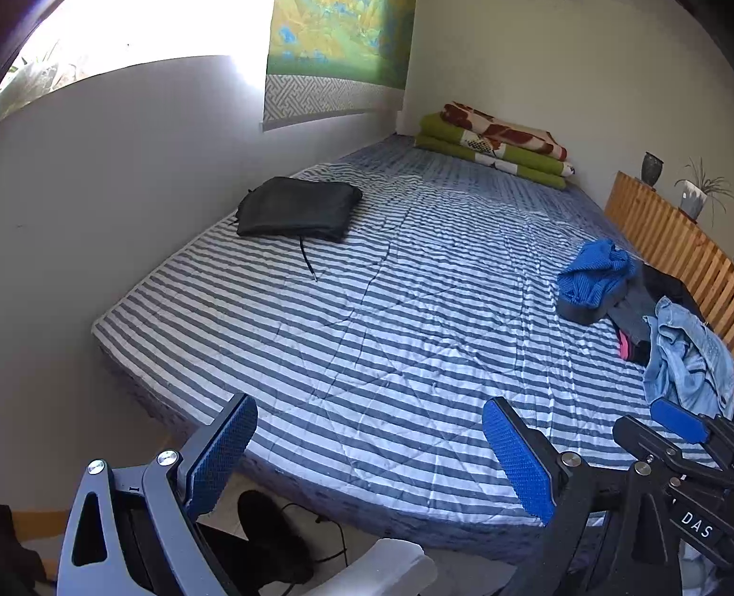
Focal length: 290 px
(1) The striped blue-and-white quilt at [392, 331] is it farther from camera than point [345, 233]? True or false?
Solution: False.
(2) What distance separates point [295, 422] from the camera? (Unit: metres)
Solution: ~0.357 m.
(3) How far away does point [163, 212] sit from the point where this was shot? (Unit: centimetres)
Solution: ~51.1 cm.
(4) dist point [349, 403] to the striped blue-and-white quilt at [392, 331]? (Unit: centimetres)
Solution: ~15.4 cm.
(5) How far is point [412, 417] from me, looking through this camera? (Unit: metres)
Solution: ~0.372 m.
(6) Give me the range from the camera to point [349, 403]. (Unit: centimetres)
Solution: ~38.4 cm.
